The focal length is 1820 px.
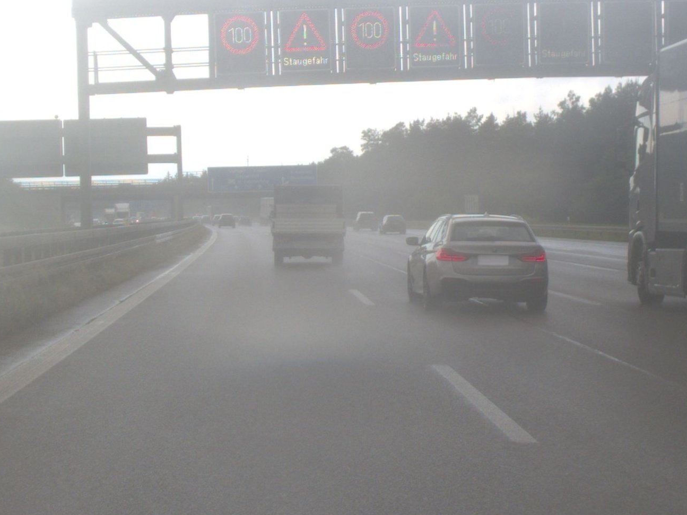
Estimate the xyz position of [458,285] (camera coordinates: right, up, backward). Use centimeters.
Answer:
(161, -39, -2555)

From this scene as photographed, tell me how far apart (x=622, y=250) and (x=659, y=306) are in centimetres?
111

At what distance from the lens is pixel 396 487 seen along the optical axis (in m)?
9.84

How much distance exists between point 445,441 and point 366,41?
138 feet

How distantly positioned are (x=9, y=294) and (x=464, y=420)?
11.7 metres

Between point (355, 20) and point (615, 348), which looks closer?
point (615, 348)

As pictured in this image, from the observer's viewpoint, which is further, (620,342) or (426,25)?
(426,25)

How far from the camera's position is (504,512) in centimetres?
917

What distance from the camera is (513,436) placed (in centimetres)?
1229

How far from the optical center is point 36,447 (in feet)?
37.5

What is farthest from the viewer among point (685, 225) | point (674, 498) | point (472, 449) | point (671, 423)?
point (685, 225)

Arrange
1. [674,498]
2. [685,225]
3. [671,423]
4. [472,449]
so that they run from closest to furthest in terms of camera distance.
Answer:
[674,498] → [472,449] → [671,423] → [685,225]

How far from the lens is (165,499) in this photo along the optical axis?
9440 millimetres

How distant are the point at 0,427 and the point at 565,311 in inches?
557

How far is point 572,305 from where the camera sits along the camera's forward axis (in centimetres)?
2559

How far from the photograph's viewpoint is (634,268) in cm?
2557

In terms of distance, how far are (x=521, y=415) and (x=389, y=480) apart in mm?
3368

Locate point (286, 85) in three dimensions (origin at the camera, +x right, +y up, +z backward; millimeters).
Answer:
(-1669, 5030, -53224)

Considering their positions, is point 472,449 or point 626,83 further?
point 626,83

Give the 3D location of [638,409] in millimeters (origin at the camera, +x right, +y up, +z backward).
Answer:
(2251, -1149, -13951)

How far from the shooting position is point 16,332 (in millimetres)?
21455

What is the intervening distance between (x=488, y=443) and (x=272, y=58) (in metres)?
41.9

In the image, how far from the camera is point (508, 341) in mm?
25567
